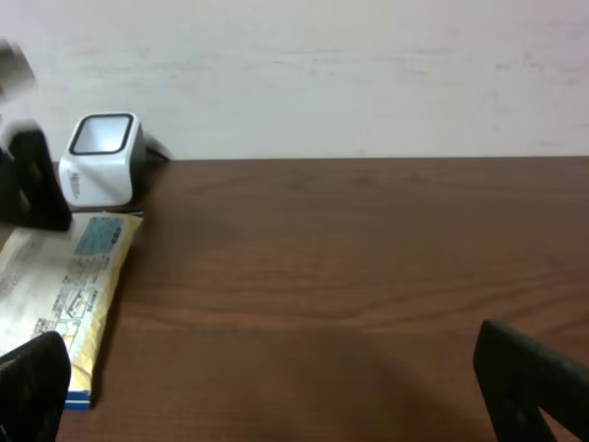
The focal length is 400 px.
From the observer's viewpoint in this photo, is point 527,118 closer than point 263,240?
No

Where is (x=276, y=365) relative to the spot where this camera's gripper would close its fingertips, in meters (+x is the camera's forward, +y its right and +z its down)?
(0.195, -0.006, 0.070)

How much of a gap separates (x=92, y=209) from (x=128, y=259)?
133mm

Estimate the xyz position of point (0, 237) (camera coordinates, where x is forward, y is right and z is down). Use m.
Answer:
(0.429, -0.338, 0.019)

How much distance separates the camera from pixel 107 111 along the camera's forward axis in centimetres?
56.5

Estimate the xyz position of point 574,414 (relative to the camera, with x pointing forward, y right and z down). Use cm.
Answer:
(6.9, 4.6, 3.2)

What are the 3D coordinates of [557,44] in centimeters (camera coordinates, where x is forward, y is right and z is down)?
(53.1, 33.5, -22.5)

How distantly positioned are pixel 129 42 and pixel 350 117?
1.053 feet

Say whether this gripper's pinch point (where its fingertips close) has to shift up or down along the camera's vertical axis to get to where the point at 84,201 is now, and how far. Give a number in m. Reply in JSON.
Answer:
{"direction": "up", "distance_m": 0.058}

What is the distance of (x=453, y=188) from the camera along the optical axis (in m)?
0.523

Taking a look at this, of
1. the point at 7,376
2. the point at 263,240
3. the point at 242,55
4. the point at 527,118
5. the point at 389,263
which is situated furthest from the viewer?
the point at 527,118

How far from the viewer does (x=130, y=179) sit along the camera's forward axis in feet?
1.542

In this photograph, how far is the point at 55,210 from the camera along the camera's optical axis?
249 millimetres

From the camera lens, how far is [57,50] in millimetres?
520

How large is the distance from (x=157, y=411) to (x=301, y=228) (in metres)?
0.242

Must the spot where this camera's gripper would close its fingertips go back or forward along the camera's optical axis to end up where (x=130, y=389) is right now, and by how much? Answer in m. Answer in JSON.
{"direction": "forward", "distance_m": 0.174}

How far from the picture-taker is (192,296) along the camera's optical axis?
349 mm

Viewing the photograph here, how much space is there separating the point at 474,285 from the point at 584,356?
0.297 ft

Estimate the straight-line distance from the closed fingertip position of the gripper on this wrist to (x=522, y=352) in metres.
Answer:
0.054

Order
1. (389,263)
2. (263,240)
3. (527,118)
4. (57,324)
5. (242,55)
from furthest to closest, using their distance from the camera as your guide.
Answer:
(527,118)
(242,55)
(263,240)
(389,263)
(57,324)

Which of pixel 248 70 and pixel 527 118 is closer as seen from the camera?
pixel 248 70

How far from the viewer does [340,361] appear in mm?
293

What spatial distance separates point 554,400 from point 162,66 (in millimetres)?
570

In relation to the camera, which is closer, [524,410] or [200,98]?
[524,410]

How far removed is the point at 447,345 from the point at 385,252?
0.120m

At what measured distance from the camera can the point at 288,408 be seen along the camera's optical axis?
260mm

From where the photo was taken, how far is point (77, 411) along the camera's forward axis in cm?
25.4
